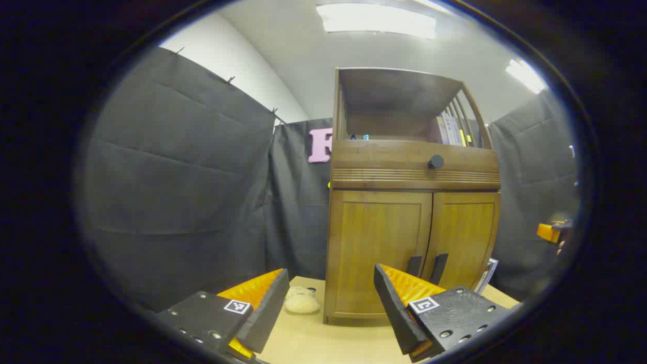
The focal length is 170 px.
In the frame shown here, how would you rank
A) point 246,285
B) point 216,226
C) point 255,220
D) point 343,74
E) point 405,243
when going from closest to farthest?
point 246,285, point 405,243, point 343,74, point 216,226, point 255,220

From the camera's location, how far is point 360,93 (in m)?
0.678

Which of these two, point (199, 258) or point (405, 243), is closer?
point (405, 243)

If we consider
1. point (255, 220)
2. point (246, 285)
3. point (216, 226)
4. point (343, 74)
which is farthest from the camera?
point (255, 220)

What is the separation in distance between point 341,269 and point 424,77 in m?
0.875

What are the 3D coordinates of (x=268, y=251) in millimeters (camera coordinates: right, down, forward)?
(-429, 611, 1136)

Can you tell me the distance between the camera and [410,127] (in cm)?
75.7

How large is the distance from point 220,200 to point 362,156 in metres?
0.850

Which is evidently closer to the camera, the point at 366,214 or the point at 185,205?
the point at 366,214

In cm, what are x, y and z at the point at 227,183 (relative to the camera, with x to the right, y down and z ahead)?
(-60.5, 0.3, 91.7)

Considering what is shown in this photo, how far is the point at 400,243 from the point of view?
37.7cm

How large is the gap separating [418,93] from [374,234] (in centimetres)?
72.5

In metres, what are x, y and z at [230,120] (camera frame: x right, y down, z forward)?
(-0.649, -0.489, 0.952)

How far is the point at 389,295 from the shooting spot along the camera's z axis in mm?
82

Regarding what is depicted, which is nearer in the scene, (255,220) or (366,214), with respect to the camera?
(366,214)

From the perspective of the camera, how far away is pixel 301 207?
117.6 centimetres

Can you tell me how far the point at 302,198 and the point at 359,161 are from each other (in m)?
0.809

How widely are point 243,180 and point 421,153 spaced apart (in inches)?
41.89

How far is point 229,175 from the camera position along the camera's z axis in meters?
0.944

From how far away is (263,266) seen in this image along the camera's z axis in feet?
3.449

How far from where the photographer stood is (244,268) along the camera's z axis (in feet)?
2.889

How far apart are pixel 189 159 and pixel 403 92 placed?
1.138 meters

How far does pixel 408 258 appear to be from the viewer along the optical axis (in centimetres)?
36.0
